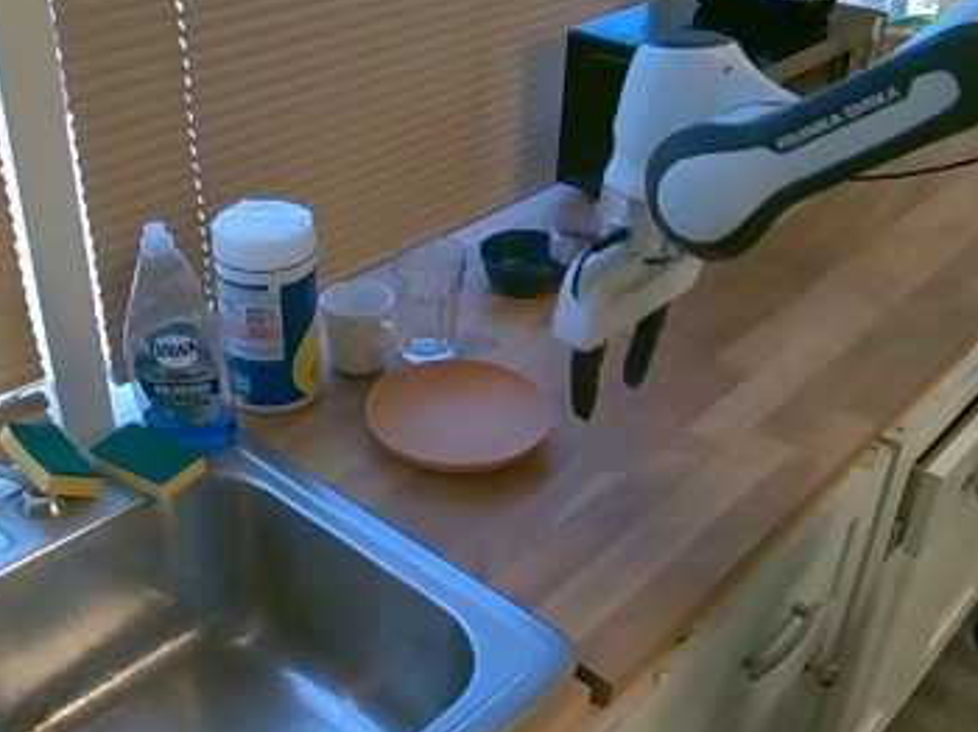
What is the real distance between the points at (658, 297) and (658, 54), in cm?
23.6
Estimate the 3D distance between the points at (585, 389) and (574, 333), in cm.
9.4
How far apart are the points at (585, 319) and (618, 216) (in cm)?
9.2
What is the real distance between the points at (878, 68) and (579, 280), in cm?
28.9
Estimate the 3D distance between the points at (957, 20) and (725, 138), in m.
0.155
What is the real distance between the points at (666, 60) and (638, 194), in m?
0.111
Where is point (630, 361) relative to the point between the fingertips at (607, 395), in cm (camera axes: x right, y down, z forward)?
2.6, -3.2, 1.8
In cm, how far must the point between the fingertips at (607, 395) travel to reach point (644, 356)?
5.2
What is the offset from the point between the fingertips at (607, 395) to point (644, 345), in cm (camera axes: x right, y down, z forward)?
3.5, -4.8, -0.1
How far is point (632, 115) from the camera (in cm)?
90.6
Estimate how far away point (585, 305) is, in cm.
93.5
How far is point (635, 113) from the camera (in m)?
0.903
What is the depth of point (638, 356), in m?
1.086
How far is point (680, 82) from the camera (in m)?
0.874
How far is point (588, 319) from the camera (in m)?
0.940
